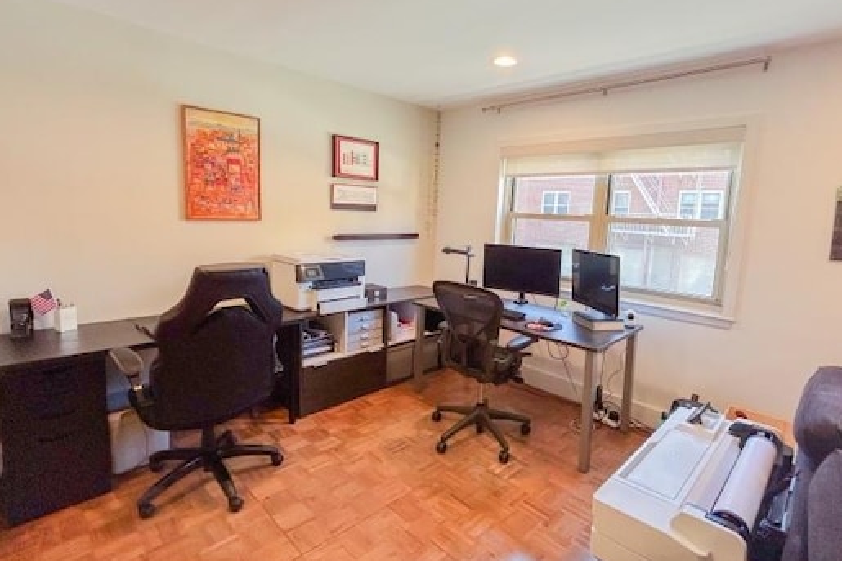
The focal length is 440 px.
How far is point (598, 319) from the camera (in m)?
2.74
